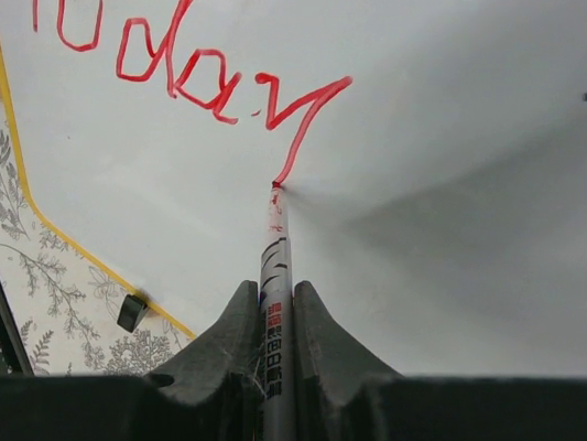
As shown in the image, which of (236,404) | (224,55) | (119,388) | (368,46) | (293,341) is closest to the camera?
(119,388)

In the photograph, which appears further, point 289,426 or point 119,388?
point 289,426

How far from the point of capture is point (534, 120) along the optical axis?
13.1 cm

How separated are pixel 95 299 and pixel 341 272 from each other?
23.3 cm

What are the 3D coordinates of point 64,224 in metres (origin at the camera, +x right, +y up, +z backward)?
(-0.155, -0.003, -0.316)

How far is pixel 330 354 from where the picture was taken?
86 millimetres

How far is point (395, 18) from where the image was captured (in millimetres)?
135

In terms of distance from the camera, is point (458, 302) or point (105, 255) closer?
point (458, 302)

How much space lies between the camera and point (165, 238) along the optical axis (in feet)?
0.862

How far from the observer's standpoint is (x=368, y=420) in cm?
3.7

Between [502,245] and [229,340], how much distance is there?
10.4cm

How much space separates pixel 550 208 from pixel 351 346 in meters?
0.087

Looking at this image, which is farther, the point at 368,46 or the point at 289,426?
the point at 368,46

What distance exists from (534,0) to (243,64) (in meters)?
0.093

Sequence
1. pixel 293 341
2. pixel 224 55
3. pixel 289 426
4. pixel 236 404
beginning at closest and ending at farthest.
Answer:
pixel 236 404
pixel 289 426
pixel 293 341
pixel 224 55

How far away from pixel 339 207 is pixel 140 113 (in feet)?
0.335

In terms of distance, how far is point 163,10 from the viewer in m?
0.175

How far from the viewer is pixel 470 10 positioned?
124mm

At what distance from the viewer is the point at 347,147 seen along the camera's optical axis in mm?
168

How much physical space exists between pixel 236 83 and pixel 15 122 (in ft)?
0.550

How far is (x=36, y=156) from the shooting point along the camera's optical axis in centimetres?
28.0

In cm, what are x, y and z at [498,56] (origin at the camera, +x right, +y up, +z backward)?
(5.4, 4.3, -12.7)

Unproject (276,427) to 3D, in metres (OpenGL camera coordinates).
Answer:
(-0.003, -0.041, -0.094)
